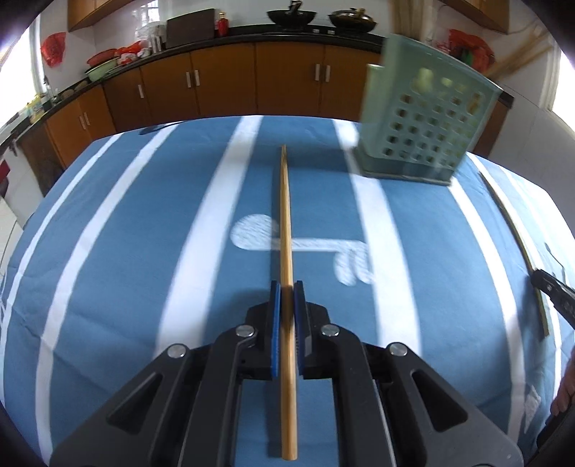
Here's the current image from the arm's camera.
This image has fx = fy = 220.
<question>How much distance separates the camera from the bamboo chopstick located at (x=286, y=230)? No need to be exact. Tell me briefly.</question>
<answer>The bamboo chopstick located at (x=286, y=230) sits about 15 centimeters away.</answer>
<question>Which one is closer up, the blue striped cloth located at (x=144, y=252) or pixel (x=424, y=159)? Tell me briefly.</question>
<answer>The blue striped cloth located at (x=144, y=252) is closest.</answer>
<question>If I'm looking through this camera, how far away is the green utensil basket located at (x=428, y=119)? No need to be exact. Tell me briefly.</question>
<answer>Maybe 15 centimeters.</answer>
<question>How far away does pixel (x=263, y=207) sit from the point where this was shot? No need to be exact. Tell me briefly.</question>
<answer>Roughly 17 centimeters from the viewpoint.</answer>
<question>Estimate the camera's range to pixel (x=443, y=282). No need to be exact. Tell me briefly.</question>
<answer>Its depth is about 13 centimeters.</answer>
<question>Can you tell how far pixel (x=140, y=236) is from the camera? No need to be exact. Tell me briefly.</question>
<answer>The camera is 15 centimeters from pixel (x=140, y=236).</answer>
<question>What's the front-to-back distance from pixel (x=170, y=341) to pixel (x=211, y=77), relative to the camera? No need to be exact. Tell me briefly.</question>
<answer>It's 88 centimeters farther away.</answer>
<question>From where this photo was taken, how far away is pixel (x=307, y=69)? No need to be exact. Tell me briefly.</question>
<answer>96 centimeters from the camera.</answer>
